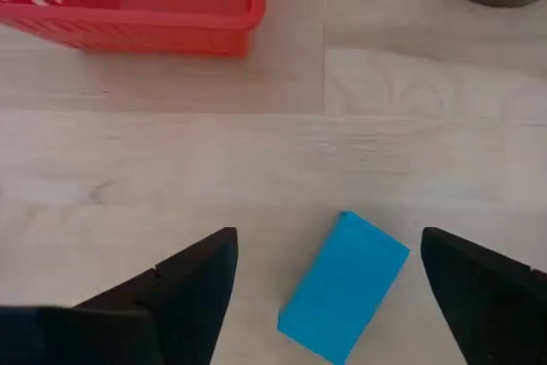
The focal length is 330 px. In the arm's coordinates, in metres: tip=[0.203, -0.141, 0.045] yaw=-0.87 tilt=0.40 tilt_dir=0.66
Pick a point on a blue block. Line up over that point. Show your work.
Blue block: pixel (326, 315)
Where the gripper would land: (317, 226)
Gap right in the picture ≈ 0.003 m
Gap up in the picture ≈ -0.038 m
Picture right, in the arm's axes = (cos(yaw), sin(yaw)) = (cos(-0.87), sin(-0.87)) = (0.645, -0.764)
Picture up, in the arm's axes = (-sin(yaw), cos(yaw)) = (0.764, 0.645)
Move = gap right × picture right + gap up × picture up = 0.003 × (0.645, -0.764) + (-0.038) × (0.764, 0.645) = (-0.027, -0.027) m
New position = tip + move = (0.203, -0.141) + (-0.027, -0.027) = (0.176, -0.168) m
Distance to move = √((-0.027)² + (-0.027)²) = 0.038 m
Already lined up (within 0.02 m)? 0.038 ≥ 0.02, so no
